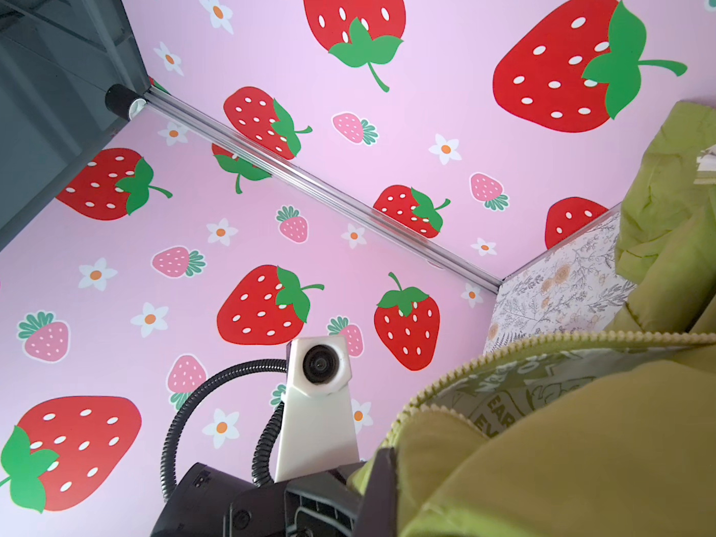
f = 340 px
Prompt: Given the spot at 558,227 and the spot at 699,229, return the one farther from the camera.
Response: the spot at 558,227

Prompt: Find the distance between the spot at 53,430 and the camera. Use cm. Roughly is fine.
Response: 64cm

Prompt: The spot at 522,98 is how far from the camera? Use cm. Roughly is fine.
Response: 49cm

